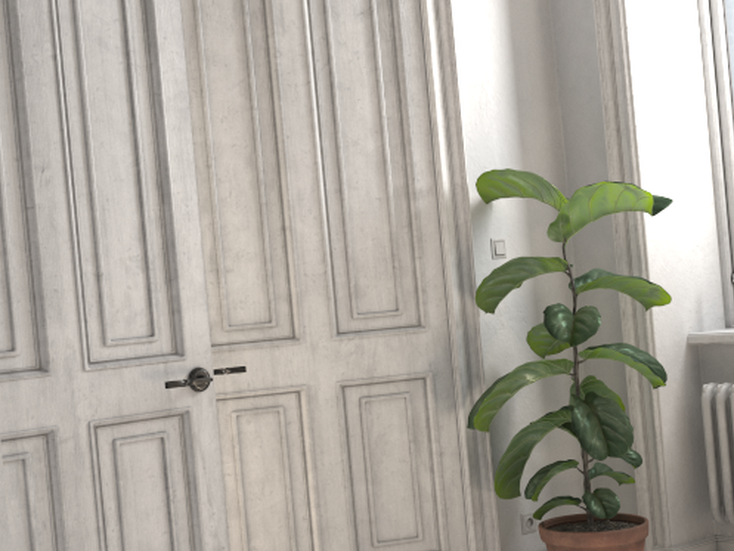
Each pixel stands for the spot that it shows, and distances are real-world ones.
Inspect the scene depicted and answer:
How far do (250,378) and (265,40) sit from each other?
124cm

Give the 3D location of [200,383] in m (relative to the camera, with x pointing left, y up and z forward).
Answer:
(0.53, -0.34, 4.15)

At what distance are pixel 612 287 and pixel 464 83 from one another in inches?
37.8

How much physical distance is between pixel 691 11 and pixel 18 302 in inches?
121

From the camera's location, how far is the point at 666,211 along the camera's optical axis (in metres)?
5.27

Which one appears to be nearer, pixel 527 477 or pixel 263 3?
pixel 263 3

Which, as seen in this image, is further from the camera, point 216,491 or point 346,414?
point 346,414

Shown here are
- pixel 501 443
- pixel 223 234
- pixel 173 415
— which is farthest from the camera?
pixel 501 443

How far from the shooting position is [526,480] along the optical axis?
5190 mm

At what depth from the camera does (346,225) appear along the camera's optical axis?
16.0 feet

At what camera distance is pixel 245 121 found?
480 centimetres

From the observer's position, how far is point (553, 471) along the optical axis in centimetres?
481

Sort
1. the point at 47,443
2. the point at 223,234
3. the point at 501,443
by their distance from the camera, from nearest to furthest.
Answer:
the point at 47,443 → the point at 223,234 → the point at 501,443

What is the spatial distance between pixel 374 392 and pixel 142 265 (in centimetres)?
115

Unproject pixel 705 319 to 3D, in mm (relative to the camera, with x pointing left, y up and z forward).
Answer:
(-1348, -180, 5386)

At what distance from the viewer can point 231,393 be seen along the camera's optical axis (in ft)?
15.5

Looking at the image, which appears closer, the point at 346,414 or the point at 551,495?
the point at 346,414

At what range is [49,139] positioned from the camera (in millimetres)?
3955

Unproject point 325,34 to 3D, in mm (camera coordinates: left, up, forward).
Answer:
(156, 895, 4905)

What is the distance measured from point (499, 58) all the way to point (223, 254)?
1390 mm

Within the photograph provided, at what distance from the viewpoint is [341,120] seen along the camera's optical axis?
4.91 m

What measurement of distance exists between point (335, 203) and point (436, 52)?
2.28 feet

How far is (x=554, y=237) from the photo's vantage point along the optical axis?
4.87 m
